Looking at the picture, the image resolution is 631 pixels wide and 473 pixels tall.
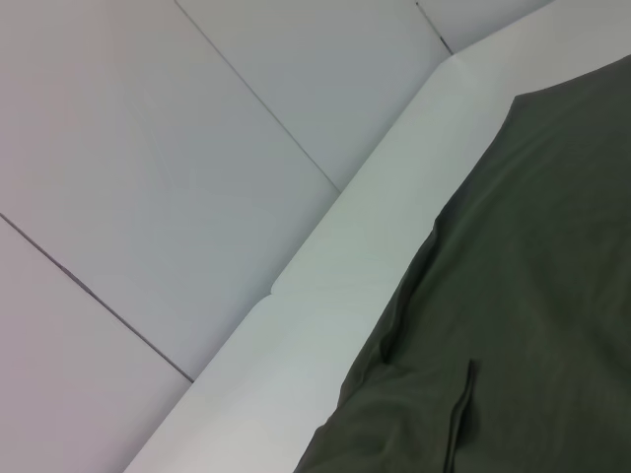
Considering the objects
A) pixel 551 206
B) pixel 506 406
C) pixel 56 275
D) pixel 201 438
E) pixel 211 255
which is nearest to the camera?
pixel 506 406

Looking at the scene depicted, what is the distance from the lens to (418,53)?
112.0 centimetres

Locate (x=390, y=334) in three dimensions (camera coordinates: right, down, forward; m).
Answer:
(0.061, 0.083, 0.522)

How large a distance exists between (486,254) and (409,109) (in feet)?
1.929

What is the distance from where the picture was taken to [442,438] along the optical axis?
15.56 inches

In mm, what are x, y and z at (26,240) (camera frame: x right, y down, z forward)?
(-363, 2, 743)

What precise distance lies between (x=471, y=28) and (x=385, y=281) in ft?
2.079

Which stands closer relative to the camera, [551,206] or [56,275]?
[551,206]

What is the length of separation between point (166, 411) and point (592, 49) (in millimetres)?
702

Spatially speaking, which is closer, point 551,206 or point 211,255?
point 551,206

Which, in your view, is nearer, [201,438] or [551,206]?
[551,206]

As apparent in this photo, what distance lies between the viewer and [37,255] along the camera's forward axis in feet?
2.455

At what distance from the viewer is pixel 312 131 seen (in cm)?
98.8

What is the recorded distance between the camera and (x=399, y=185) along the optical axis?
2.685 feet

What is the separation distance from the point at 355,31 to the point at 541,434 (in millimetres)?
842

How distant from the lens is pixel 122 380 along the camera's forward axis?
790 mm

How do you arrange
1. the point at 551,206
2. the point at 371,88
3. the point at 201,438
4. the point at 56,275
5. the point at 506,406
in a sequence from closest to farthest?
the point at 506,406 → the point at 551,206 → the point at 201,438 → the point at 56,275 → the point at 371,88

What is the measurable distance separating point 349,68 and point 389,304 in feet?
1.962

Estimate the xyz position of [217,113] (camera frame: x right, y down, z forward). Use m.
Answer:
(-0.154, -0.188, 0.894)

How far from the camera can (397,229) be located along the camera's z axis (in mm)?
715

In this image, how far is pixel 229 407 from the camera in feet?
2.199

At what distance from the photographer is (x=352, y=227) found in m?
0.827

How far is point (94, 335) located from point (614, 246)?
24.52 inches
